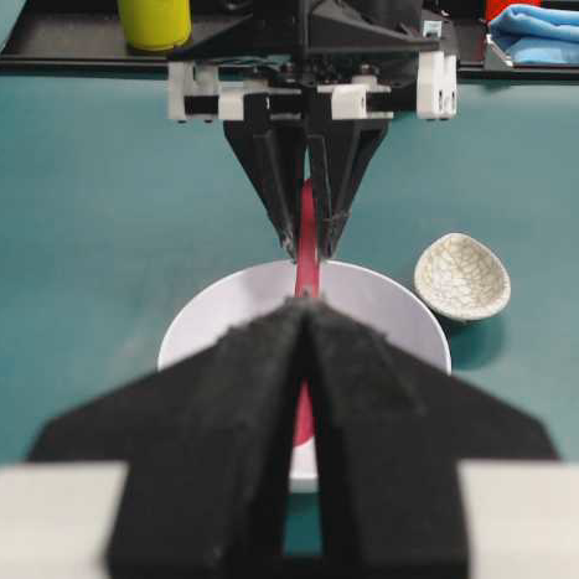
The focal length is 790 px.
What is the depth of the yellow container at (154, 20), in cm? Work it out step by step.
True span ≈ 7.0 cm
Opposite edges: (123, 25), (190, 25)
Span in the image = 190 - 123 = 67 px
Depth = focal length * true span / span in the image = 790 * 7.0 / 67 = 82.5 cm
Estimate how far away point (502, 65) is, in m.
0.790
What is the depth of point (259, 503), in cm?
7.1
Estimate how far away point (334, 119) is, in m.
0.334
